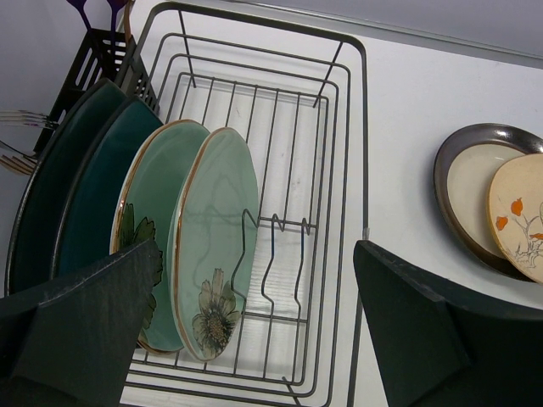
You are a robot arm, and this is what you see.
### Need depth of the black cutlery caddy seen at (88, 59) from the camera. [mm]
approximately 347mm

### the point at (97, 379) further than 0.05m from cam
yes

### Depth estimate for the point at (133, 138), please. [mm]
approximately 248mm

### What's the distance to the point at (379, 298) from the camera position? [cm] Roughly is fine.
approximately 12cm

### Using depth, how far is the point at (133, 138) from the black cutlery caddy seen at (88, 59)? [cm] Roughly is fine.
approximately 17cm

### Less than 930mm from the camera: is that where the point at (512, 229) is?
yes

